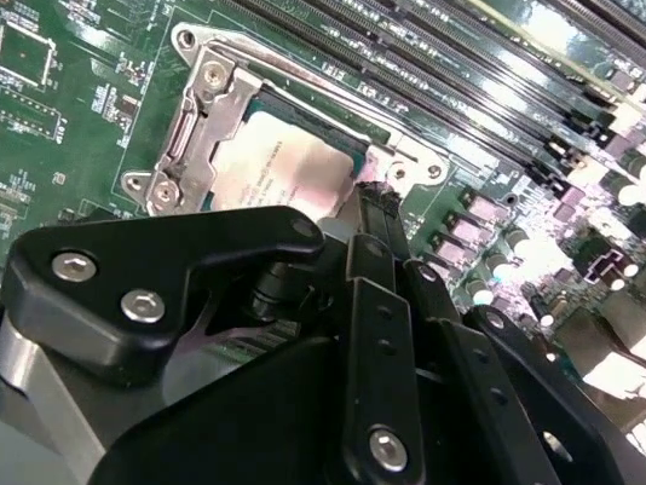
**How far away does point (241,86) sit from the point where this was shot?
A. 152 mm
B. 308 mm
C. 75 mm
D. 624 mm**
A

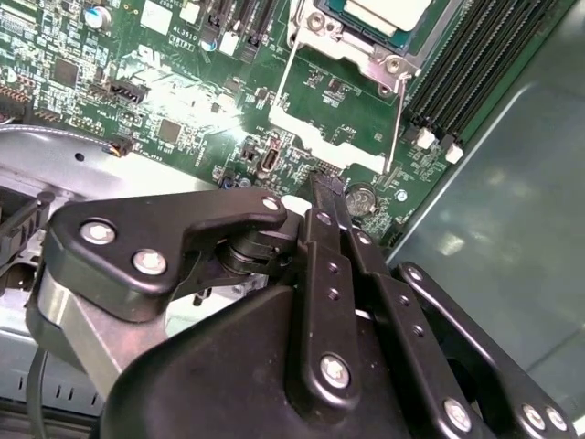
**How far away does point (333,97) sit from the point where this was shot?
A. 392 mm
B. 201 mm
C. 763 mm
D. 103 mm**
B

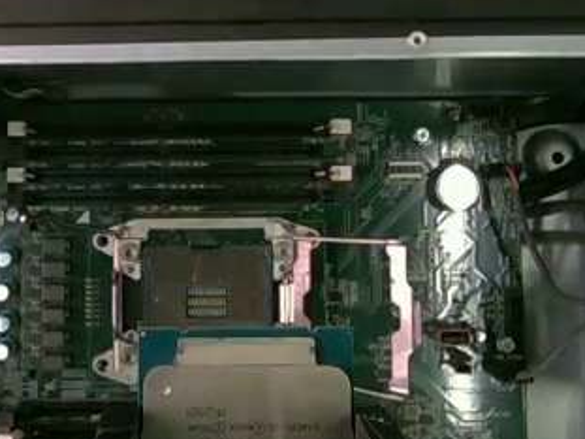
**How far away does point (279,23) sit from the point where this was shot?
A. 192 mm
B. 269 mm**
A

